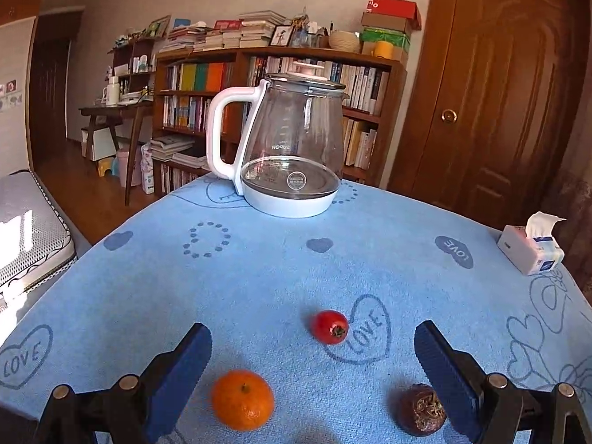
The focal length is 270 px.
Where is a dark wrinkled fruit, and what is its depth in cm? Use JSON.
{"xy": [421, 409], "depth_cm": 15.9}
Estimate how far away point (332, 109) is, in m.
0.355
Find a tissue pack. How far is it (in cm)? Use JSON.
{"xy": [531, 248], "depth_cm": 35.7}
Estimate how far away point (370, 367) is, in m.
0.209
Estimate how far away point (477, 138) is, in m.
1.055
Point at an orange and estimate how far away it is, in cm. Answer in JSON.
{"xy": [241, 399], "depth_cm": 14.0}
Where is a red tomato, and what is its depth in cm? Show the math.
Position in the image: (329, 327)
Endpoints: (309, 327), (349, 327)
Apparent span = 349 − 309 = 40 px
Actual span ≈ 3.3 cm
Distance = focal length × actual span / apparent span = 270 × 3.3 / 40 = 22.3 cm
